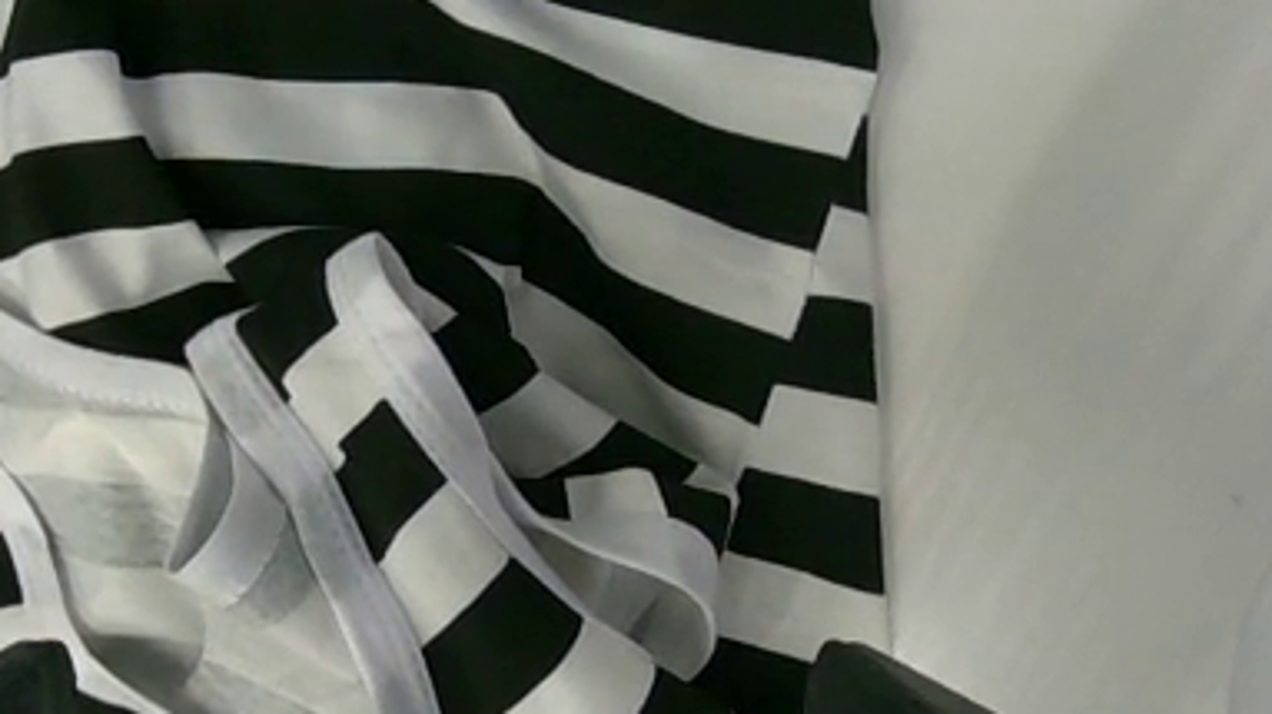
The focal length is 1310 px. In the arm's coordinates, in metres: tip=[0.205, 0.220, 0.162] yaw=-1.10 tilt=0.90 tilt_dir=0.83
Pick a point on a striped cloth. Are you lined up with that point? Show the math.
Striped cloth: at (376, 357)
Going straight down, the gripper lands at: (685, 575)
Gap right in the image ≈ -0.050 m
Gap up in the image ≈ 0.042 m
Image right, in the arm's axes = (cos(yaw), sin(yaw)) = (cos(-1.10), sin(-1.10)) = (0.454, -0.891)
Image up, in the arm's axes = (-sin(yaw), cos(yaw)) = (0.891, 0.454)
Move = gap right * image right + gap up * image up = -0.050 * (0.454, -0.891) + 0.042 * (0.891, 0.454) = (0.015, 0.064) m
Goal = tip + move = (0.205, 0.220) + (0.015, 0.064) = (0.220, 0.284) m
Length of the move = sqrt(0.015^2 + 0.064^2) = 0.066 m
Lined up (within 0.02 m)? 0.066 >= 0.02, so no
